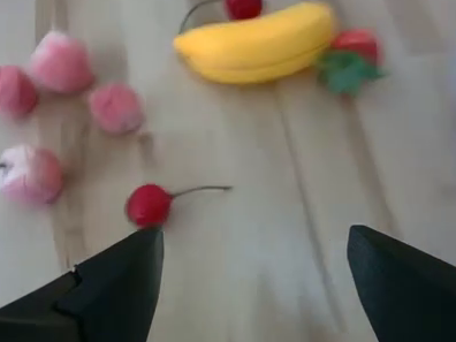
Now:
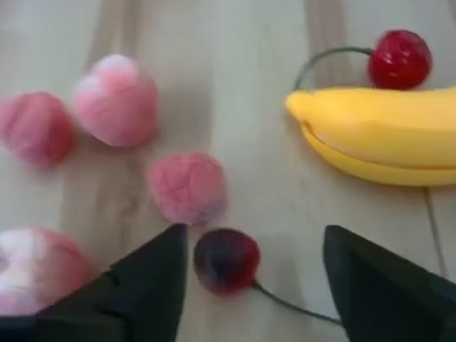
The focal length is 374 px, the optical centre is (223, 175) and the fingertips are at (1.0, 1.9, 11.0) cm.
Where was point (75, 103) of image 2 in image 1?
[33, 68]
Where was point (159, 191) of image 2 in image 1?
[99, 113]
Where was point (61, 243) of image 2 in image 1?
[44, 151]
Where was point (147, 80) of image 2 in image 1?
[80, 44]
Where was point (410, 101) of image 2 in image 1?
[248, 25]
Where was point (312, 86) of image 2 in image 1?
[190, 30]
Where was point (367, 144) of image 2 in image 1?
[225, 58]
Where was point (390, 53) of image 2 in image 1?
out of view
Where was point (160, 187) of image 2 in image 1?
[99, 110]
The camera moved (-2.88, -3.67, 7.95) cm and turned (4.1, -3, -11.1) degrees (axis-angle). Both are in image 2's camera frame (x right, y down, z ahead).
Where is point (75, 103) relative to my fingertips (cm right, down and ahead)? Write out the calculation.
In image 1: (33, 68)
Lens distortion: small
Without the rotation = (33, 68) rotated by (-4.1, 3, 11.1) degrees = (81, 67)
Disparity in y = 67 - 103 = -36 px
Pixels from centre = 67 - 175 = -108 px
Depth = (focal length * move down - pixels from centre * move ahead) / disparity = (374 * (-3.67) - (-108) * 7.95) / (-36) = (-1372.58 - (-858.6)) / (-36) = -513.98 / (-36) = 14.3 cm
Right of the camera = (x - centre x) * depth / focal length = (75 - 223) * 14.3 / 374 = -5.7 cm
Down from the camera = (y - centre y) * depth / focal length = (103 - 175) * 14.3 / 374 = -2.8 cm
From the fingertips = (right, down, depth) - fingertips = (-5.7, -2.8, 14.3) - (1.0, 1.9, 11.0) = (-6.7, -4.7, 3.3) cm
Would the fingertips close on that exact spot? no
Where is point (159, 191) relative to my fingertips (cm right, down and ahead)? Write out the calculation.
In image 1: (99, 113)
Lens distortion: small
Without the rotation = (99, 113) rotated by (-4.1, 3, 11.1) degrees = (133, 121)
Disparity in y = 121 - 191 = -70 px
Pixels from centre = 121 - 175 = -54 px
Depth = (focal length * move down - pixels from centre * move ahead) / disparity = (374 * (-3.67) - (-54) * 7.95) / (-70) = (-1372.58 - (-429.3)) / (-70) = -943.28 / (-70) = 13.5 cm
Right of the camera = (x - centre x) * depth / focal length = (159 - 223) * 13.5 / 374 = -2.3 cm
Down from the camera = (y - centre y) * depth / focal length = (191 - 175) * 13.5 / 374 = 0.6 cm
From the fingertips = (right, down, depth) - fingertips = (-2.3, 0.6, 13.5) - (1.0, 1.9, 11.0) = (-3.3, -1.3, 2.5) cm
Would the fingertips close on that exact spot? no
